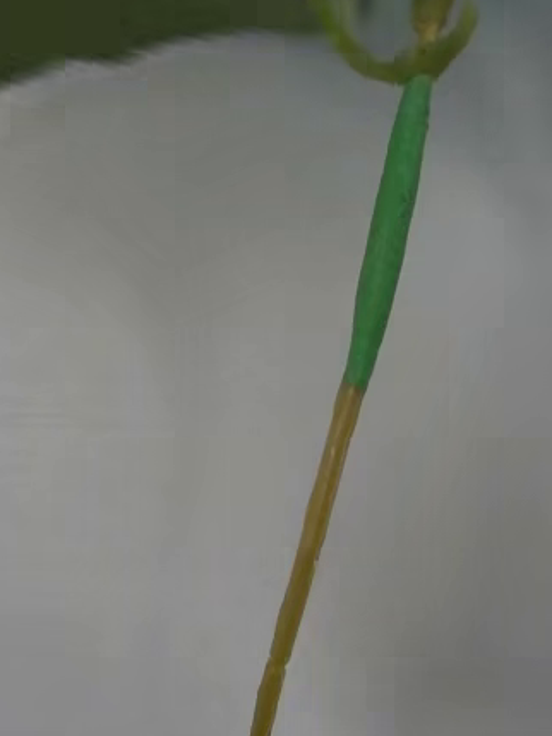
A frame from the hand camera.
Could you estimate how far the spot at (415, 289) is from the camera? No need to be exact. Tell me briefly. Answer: Close to 171 mm.
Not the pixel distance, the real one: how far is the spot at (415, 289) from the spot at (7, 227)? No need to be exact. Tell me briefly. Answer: 106 mm or so.
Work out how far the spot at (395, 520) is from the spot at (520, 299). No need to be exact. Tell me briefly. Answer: My estimate is 63 mm.
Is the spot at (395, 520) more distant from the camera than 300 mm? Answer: No
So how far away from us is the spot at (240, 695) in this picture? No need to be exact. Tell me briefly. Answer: Roughly 177 mm.
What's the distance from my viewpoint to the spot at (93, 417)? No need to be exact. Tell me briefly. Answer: About 177 mm from the camera.
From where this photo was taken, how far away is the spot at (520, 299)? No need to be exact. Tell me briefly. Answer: Approximately 170 mm.
